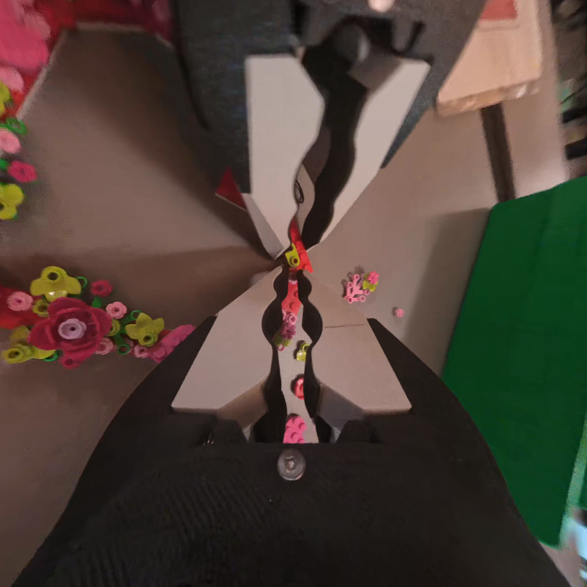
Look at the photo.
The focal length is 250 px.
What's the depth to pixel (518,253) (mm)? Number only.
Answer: 230
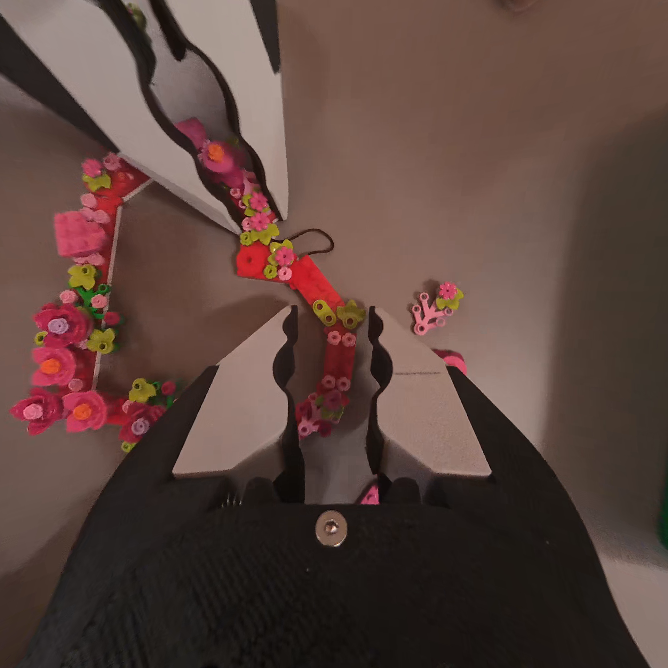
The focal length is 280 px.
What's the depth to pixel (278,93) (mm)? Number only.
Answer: 113
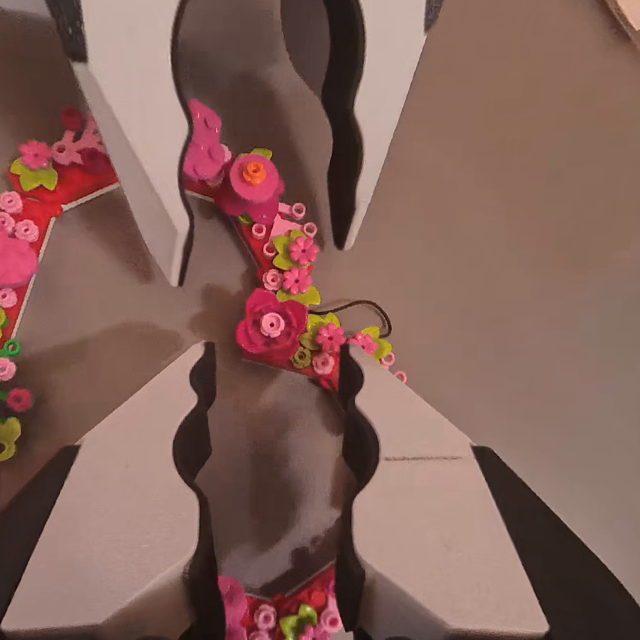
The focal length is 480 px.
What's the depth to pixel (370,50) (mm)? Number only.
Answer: 138
